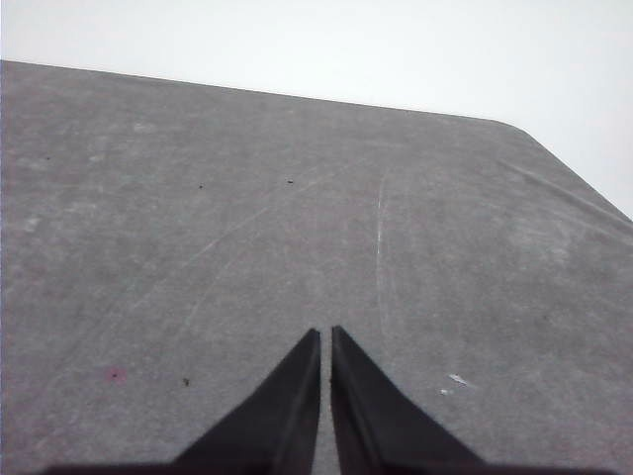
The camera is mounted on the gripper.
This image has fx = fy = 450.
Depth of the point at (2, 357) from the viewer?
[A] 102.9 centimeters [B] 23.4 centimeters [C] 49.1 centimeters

[B] 23.4 centimeters

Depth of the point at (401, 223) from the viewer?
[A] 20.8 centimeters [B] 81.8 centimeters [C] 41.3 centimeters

[C] 41.3 centimeters

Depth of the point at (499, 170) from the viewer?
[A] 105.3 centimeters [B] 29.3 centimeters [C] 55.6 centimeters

[C] 55.6 centimeters

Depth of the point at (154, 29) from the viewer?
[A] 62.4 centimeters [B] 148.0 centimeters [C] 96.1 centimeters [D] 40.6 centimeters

[A] 62.4 centimeters

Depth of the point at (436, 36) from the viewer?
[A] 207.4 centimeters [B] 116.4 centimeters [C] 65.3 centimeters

[C] 65.3 centimeters

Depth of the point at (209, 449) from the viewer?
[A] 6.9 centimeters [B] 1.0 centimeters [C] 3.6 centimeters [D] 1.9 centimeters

[A] 6.9 centimeters

